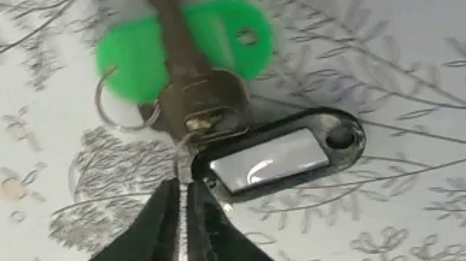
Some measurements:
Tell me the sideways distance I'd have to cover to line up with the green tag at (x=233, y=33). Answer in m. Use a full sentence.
Compared with the fingertips, the green tag at (x=233, y=33) sits off to the side by 0.012 m right.
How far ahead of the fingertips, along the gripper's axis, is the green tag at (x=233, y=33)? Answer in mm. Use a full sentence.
To be level with the green tag at (x=233, y=33), the gripper must still advance 24 mm.
